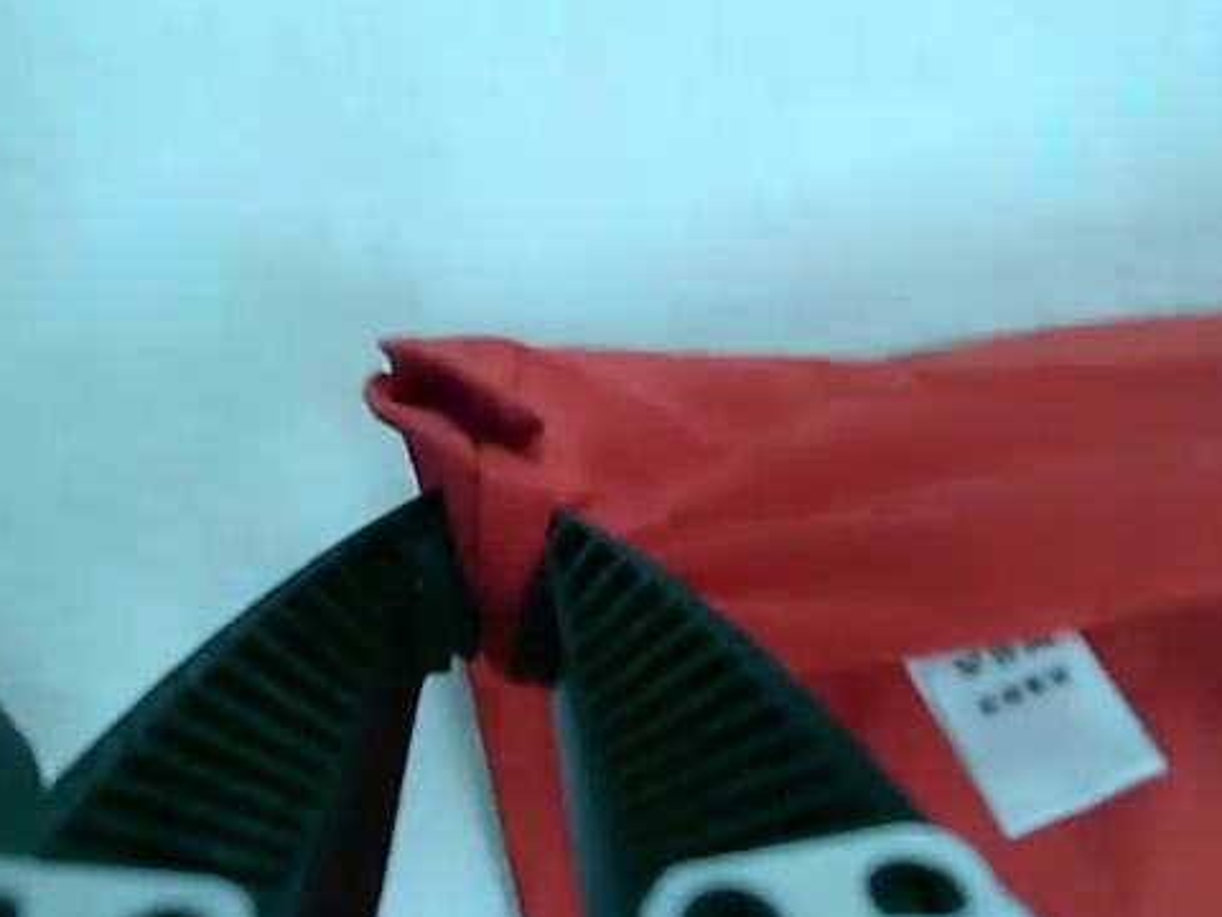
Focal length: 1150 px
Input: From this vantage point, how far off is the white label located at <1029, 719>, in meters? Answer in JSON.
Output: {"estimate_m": 0.188}
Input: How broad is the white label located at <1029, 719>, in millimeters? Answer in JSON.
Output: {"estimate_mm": 27}
